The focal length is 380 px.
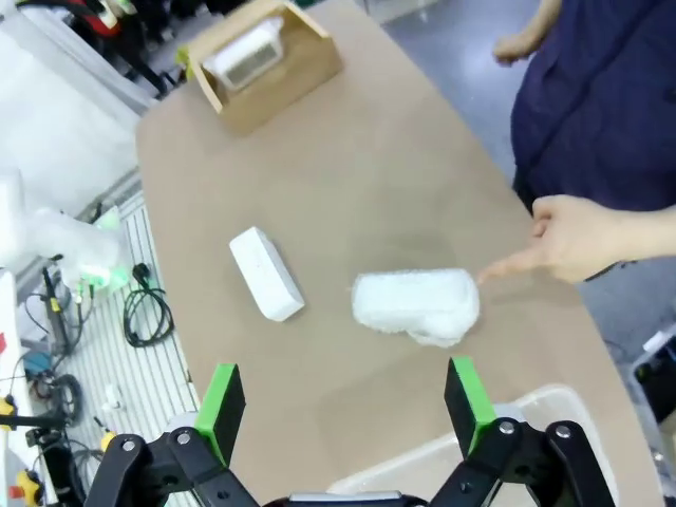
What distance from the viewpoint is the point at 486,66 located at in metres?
1.602

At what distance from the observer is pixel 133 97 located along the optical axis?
1.870m

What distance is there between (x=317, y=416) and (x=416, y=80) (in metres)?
0.580

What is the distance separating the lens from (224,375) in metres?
0.128

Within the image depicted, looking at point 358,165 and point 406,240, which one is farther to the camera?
point 358,165

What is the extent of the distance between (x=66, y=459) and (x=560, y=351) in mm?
1168

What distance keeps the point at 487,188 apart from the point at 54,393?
1.147 m

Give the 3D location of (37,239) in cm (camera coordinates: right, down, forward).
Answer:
(-64.6, -5.1, 64.7)

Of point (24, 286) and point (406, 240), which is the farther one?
point (24, 286)

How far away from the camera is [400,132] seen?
607mm

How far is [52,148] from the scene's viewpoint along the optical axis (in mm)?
1499

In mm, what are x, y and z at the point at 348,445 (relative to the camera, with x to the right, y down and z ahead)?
(13, 256, 503)

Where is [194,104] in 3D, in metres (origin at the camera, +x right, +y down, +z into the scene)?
(-0.318, -0.352, 0.764)

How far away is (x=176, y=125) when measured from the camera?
0.762 m

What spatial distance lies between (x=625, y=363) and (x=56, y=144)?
2.673 metres

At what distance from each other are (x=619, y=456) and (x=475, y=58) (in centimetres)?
180.1

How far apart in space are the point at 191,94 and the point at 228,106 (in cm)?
24.4

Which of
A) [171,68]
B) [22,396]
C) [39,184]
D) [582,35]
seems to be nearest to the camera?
[582,35]

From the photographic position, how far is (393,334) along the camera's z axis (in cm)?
52.8

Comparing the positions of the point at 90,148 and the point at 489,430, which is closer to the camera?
the point at 489,430

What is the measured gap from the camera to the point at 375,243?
56.9 cm

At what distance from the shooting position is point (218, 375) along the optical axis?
0.129 m

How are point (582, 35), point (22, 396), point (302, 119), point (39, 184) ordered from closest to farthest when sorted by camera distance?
point (582, 35) → point (302, 119) → point (22, 396) → point (39, 184)
